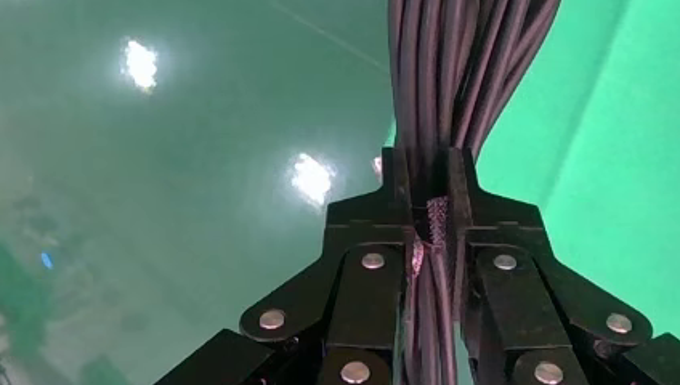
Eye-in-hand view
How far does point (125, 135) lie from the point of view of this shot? 28.4 in
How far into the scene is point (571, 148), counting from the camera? 15.6 in
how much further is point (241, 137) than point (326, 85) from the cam 3.6 in
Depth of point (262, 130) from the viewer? 22.6 in
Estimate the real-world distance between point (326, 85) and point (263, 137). 3.7 in
